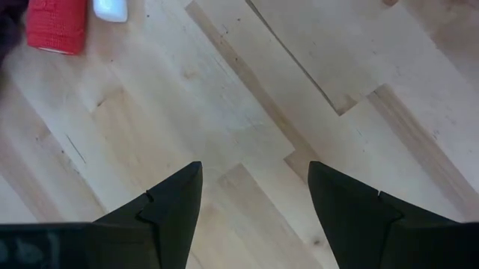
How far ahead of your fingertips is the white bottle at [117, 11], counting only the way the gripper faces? I'd say 12.9 cm.
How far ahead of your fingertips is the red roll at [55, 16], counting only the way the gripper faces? I'd say 11.7 cm.
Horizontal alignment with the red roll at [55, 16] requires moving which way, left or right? The answer is left.
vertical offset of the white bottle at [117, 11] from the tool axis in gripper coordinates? It's 8.2 cm up in the gripper's frame.
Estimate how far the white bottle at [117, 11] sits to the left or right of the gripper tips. From here, 11.2 cm left.
